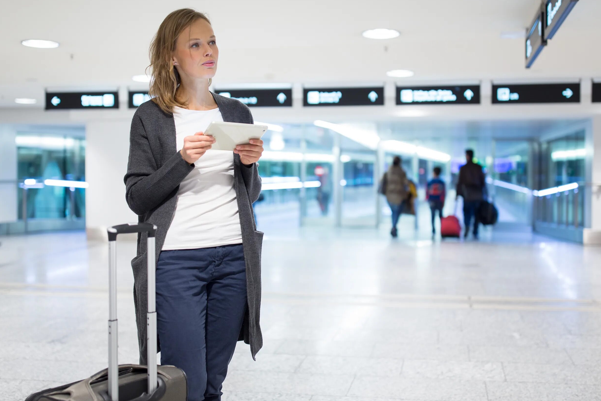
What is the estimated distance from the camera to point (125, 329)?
16.8ft

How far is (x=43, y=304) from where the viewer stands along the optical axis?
6.19 m

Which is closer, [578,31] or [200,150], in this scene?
[200,150]

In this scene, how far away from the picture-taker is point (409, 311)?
5.82 meters

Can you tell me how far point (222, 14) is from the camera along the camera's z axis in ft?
20.6

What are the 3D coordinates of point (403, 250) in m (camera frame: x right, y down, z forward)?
(1.74, 0.85, 11.04)

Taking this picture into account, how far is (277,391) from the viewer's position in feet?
12.0

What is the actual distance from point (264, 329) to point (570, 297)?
3216 millimetres

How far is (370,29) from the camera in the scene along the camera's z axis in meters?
6.93

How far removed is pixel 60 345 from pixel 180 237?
305cm

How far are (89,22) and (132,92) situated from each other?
4082 millimetres

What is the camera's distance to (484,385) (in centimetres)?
374

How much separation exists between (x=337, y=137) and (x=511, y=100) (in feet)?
25.7

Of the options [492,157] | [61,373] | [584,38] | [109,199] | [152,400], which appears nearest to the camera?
[152,400]

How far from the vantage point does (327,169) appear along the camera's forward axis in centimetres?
1749

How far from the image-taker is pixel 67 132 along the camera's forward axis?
16.5m

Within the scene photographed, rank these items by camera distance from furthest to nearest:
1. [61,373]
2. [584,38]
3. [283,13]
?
[584,38], [283,13], [61,373]

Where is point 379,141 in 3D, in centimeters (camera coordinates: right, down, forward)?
(198, -149, 1644)

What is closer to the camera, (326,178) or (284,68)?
(284,68)

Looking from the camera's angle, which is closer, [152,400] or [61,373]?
[152,400]

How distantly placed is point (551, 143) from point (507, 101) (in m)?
7.03

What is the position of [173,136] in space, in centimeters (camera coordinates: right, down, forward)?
(-42, -21, 215)

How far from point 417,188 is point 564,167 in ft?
18.8
